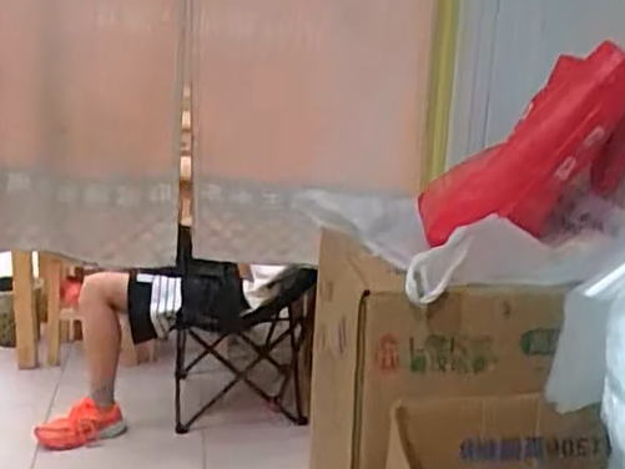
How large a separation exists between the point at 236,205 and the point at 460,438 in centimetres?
66.5

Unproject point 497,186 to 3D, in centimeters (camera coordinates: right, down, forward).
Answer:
(21.9, -5.7, 92.9)

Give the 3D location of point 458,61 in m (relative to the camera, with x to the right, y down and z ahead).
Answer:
(0.217, -0.257, 1.164)

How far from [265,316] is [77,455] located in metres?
0.77

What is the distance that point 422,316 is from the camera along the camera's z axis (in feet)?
2.66

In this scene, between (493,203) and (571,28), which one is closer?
(493,203)

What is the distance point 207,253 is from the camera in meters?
1.43

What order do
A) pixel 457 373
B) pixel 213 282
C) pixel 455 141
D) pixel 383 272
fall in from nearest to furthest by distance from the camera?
pixel 457 373 → pixel 383 272 → pixel 455 141 → pixel 213 282

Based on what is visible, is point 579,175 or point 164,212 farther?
point 164,212

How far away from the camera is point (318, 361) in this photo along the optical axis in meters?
1.01

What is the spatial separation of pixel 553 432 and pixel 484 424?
2.76 inches

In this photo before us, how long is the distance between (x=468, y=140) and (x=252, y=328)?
1.27 m

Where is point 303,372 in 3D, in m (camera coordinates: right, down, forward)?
(-0.027, 0.434, 2.464)

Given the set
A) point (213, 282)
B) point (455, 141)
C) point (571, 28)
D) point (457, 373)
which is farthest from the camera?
point (213, 282)

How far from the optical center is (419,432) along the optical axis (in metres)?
0.85

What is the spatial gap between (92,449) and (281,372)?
0.65 meters

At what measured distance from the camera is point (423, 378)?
84.5 cm

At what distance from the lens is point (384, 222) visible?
3.374 feet

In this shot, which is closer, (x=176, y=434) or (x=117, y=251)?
(x=117, y=251)

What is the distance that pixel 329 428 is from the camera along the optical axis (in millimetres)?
1013

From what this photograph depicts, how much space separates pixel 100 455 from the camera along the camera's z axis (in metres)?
2.48

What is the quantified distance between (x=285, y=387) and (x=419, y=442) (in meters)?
1.73

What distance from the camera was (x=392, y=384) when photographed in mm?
860
